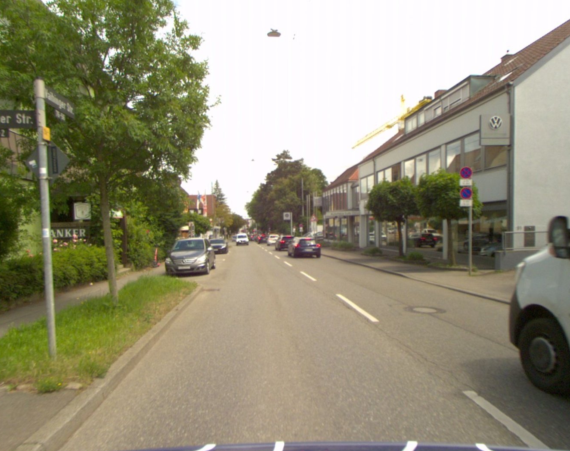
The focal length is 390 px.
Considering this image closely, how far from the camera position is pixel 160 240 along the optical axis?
78.9 ft

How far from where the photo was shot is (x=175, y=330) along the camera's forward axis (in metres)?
6.94

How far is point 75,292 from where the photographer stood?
38.8 ft

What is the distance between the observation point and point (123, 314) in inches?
287

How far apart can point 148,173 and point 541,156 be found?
15333mm

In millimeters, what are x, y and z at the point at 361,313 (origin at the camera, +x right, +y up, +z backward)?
(1546, -1793, -7851)

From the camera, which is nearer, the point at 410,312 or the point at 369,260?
the point at 410,312

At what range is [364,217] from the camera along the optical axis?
35830mm

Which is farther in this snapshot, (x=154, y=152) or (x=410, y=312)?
(x=410, y=312)

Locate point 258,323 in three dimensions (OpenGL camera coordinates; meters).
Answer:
(-0.49, -1.87, -7.38)

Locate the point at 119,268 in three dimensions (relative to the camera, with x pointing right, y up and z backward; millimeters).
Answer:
(-6375, -1688, -14960)

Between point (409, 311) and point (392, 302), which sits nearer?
point (409, 311)

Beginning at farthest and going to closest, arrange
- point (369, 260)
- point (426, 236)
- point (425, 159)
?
1. point (426, 236)
2. point (425, 159)
3. point (369, 260)

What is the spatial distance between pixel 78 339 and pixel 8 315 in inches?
147

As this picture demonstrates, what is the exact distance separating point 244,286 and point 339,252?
54.0 ft

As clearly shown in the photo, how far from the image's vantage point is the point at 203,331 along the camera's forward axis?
22.4ft

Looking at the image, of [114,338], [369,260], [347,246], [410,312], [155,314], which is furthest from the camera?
[347,246]

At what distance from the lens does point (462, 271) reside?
49.5ft

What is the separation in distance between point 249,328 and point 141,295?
408cm

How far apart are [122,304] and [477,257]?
16.2 m

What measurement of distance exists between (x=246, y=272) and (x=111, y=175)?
10715 millimetres

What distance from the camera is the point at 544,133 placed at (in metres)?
15.7

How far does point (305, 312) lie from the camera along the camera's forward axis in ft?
26.3
